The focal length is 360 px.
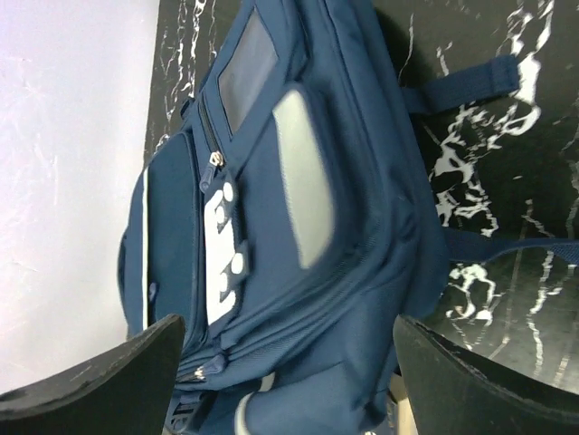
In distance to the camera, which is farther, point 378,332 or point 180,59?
point 180,59

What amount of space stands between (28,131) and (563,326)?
0.647 meters

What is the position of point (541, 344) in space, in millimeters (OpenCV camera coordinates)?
(164, 81, 231)

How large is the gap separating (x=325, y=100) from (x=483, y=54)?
12.1 cm

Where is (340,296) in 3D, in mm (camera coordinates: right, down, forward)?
(25, 39, 184)

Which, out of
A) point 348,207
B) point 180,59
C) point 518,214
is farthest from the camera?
point 180,59

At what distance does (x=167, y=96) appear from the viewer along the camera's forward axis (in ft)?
1.669

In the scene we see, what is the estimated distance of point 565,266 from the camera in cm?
21.7

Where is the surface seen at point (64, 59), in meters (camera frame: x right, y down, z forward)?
(-0.328, -0.232, 0.503)

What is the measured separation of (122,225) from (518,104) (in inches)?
24.79

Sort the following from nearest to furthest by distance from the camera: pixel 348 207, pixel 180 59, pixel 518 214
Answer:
pixel 348 207, pixel 518 214, pixel 180 59

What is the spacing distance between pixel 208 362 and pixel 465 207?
0.219 meters

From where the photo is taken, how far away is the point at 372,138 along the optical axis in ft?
0.596

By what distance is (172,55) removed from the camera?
1.595 ft

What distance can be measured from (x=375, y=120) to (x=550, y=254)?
145 millimetres

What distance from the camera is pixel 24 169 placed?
514 mm

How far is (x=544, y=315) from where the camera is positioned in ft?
0.748

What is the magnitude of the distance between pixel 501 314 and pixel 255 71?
0.245 meters

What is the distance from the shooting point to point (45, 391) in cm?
7.4

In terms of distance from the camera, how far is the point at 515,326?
240 millimetres

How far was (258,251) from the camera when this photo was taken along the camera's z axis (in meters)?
0.229

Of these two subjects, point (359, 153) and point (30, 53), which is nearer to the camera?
point (359, 153)

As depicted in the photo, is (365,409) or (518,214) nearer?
(365,409)
